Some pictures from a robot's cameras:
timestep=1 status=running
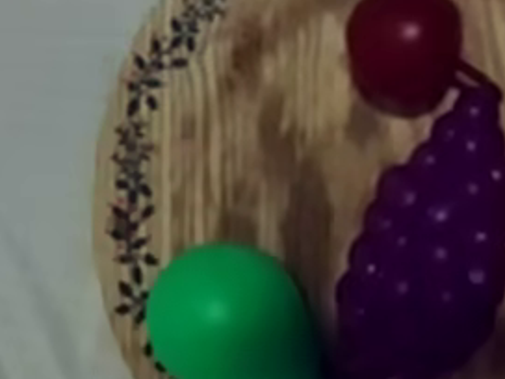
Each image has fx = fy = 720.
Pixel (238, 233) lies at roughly 349mm from the camera.
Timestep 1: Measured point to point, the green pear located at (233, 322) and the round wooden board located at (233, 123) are 106mm apart.
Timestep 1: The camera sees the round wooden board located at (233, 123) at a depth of 351mm.
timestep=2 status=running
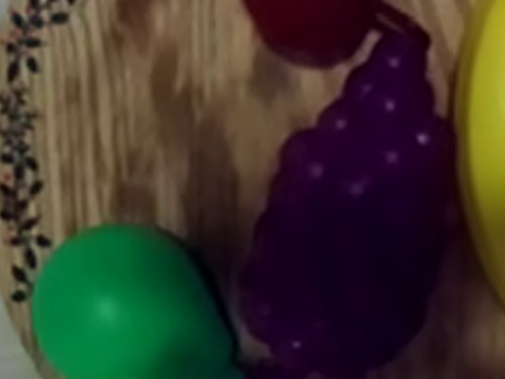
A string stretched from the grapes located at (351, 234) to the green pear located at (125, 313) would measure 85mm.
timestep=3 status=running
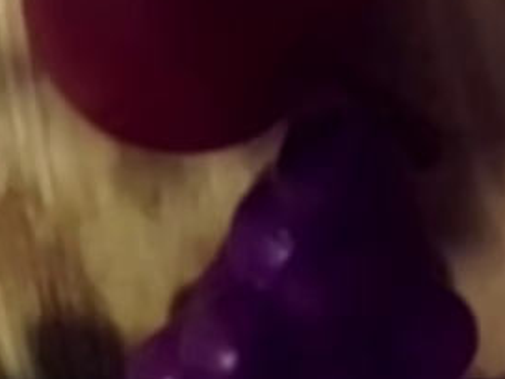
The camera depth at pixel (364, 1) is 126mm.
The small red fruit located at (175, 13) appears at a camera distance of 91mm.
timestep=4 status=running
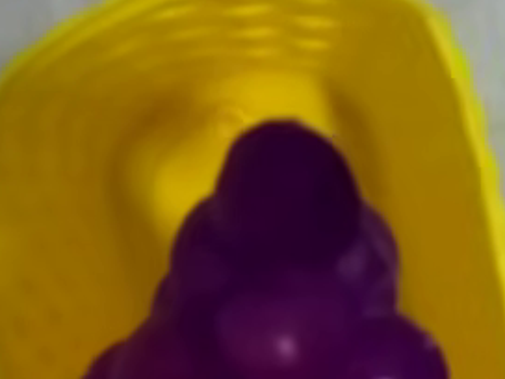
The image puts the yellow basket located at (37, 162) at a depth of 282mm.
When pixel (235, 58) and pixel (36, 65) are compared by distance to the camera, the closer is pixel (36, 65).
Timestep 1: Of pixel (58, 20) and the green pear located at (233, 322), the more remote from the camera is pixel (58, 20).
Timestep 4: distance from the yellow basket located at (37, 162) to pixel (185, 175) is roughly 81mm
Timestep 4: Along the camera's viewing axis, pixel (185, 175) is 341mm out.
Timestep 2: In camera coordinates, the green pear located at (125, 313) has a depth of 249mm.
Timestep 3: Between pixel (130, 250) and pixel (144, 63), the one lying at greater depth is pixel (130, 250).
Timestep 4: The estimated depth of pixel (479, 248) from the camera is 243mm.
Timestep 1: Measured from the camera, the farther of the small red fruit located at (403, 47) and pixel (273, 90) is pixel (273, 90).
